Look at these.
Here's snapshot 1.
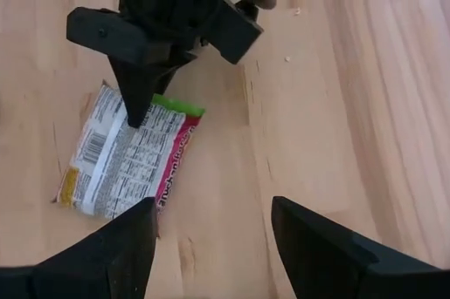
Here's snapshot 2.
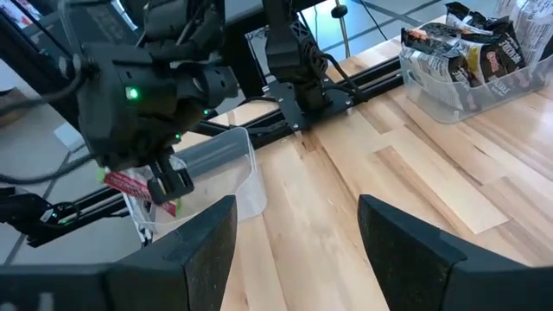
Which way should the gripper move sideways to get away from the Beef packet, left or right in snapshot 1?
right

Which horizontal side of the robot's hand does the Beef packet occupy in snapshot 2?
right

